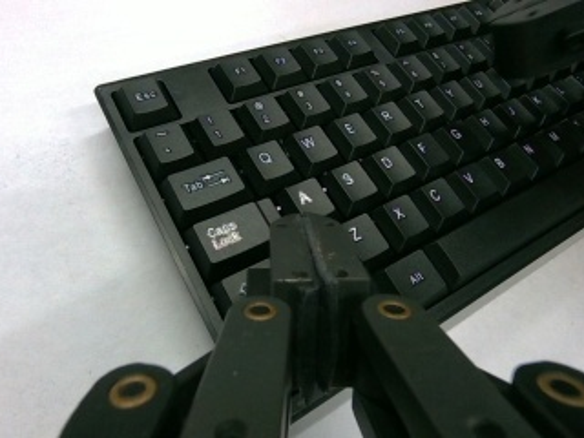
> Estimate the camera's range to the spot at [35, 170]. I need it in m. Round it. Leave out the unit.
0.14
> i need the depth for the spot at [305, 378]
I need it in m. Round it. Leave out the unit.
0.08
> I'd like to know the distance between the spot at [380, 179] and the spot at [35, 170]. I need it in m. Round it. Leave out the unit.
0.13
